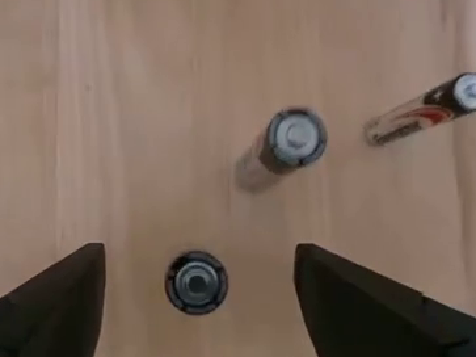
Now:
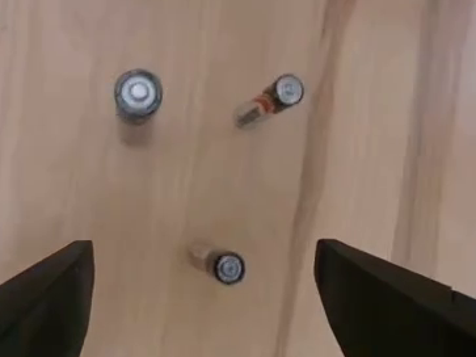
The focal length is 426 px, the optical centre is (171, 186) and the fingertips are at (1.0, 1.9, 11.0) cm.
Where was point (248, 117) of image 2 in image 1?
[395, 134]
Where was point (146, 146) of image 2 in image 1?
[273, 190]
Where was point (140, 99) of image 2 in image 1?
[301, 144]
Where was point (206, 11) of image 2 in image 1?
[306, 24]
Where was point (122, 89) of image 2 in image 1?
[277, 136]
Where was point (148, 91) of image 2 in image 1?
[309, 133]
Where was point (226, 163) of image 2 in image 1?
[368, 189]
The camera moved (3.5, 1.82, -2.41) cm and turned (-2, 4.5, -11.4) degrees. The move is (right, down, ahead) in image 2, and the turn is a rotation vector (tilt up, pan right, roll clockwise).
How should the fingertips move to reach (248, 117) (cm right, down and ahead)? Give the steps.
Same point in image 1: (395, 134)
Lens distortion: small
With the camera's turn undone = (395, 134) rotated by (2, -4.5, 11.4) degrees = (362, 162)
Shift in x = 362 − 248 = 114 px
Pixels from centre = 362 − 171 = 191 px
Depth = (focal length × move right − pixels from centre × move ahead) ÷ shift = (426 × 3.5 − 191 × (-2.41)) ÷ 114 = (1491 − (-460.31)) ÷ 114 = 1951.31 ÷ 114 = 17.1 cm
Right of the camera = (x − centre x) × depth ÷ focal length = (248 − 171) × 17.1 ÷ 426 = 3.1 cm
Down from the camera = (y − centre y) × depth ÷ focal length = (117 − 186) × 17.1 ÷ 426 = -2.8 cm
Offset = (right, down, depth) − fingertips = (3.1, -2.8, 17.1) − (1.0, 1.9, 11.0) = (2.1, -4.7, 6.1) cm
Would closing now pinch that exact spot? no
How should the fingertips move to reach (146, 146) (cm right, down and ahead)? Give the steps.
Same point in image 1: (273, 190)
Lens distortion: small
With the camera's turn undone = (273, 190) rotated by (2, -4.5, 11.4) degrees = (237, 192)
Shift in x = 237 − 146 = 91 px
Pixels from centre = 237 − 171 = 66 px
Depth = (focal length × move right − pixels from centre × move ahead) ÷ shift = (426 × 3.5 − 66 × (-2.41)) ÷ 91 = (1491 − (-159.06)) ÷ 91 = 1650.06 ÷ 91 = 18.1 cm
Right of the camera = (x − centre x) × depth ÷ focal length = (146 − 171) × 18.1 ÷ 426 = -1.1 cm
Down from the camera = (y − centre y) × depth ÷ focal length = (146 − 186) × 18.1 ÷ 426 = -1.7 cm
Offset = (right, down, depth) − fingertips = (-1.1, -1.7, 18.1) − (1.0, 1.9, 11.0) = (-2.1, -3.6, 7.1) cm
Would closing now pinch that exact spot? no
